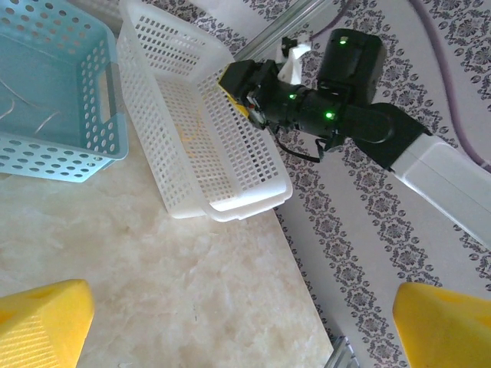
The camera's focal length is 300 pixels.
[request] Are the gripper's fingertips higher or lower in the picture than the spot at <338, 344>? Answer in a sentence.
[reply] The gripper's fingertips are higher in the picture.
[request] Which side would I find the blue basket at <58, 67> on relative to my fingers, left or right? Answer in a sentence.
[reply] Compared with the jaws, the blue basket at <58, 67> is off to the left.
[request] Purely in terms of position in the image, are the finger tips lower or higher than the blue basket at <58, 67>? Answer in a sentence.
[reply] The finger tips are lower in the image.
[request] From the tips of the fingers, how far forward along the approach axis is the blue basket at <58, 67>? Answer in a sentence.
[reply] The approach depth from the fingertips to the blue basket at <58, 67> is about 0.366 meters.
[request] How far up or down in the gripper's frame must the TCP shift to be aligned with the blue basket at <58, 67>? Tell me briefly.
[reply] You'd move 0.040 meters up.
